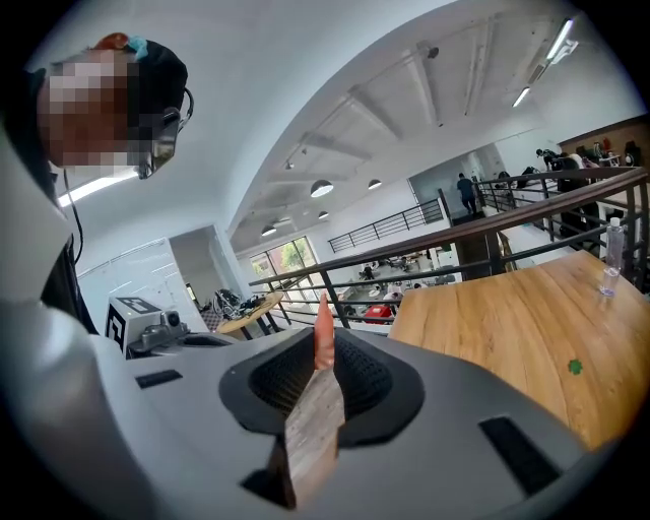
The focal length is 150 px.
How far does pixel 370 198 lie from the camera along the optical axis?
5800 millimetres

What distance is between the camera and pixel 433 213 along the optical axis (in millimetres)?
4563

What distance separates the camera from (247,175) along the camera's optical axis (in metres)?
1.452

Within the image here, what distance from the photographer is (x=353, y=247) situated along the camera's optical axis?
6949 millimetres

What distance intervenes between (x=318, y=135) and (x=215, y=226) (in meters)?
2.926

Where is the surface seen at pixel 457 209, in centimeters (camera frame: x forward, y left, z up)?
(417.6, -449.4, 159.2)

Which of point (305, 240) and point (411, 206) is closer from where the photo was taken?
point (411, 206)

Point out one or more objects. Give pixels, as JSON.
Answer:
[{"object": "clear bottle", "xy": [608, 255]}, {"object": "slim orange-pink shrimp", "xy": [323, 334]}, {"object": "wooden table", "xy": [528, 326]}]

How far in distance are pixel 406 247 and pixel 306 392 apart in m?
1.385

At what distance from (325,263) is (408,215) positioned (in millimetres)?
5071

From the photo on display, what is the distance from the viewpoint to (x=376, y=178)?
5233 millimetres

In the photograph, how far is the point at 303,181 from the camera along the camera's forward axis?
165.06 inches

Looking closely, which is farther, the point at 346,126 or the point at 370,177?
the point at 370,177

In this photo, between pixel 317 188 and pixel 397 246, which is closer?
pixel 397 246

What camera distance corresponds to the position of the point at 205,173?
85.49 inches

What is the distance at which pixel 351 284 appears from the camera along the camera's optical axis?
1.214 metres

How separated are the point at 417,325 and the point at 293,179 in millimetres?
4384

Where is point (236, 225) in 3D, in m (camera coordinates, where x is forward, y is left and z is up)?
(2.445, 1.572, 0.533)
